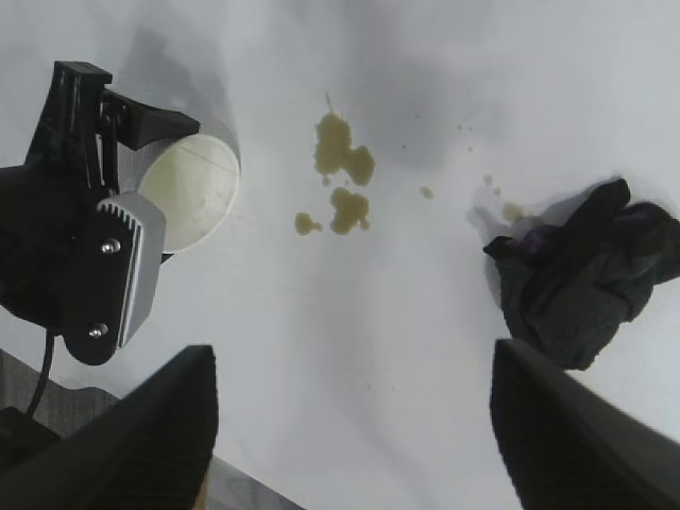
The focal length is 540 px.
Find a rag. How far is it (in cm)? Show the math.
Pixel: (584, 276)
Endpoints: (511, 333), (641, 202)
Size in the image = √((641 - 511)² + (333 - 202)²) = 185 px
Real size ≈ 9.3 cm
Depth = focal length × real size / size in the image = 540 × 9.3 / 185 = 27.1 cm
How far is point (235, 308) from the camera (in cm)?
41.2
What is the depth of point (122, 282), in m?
0.237
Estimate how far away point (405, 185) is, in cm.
33.6
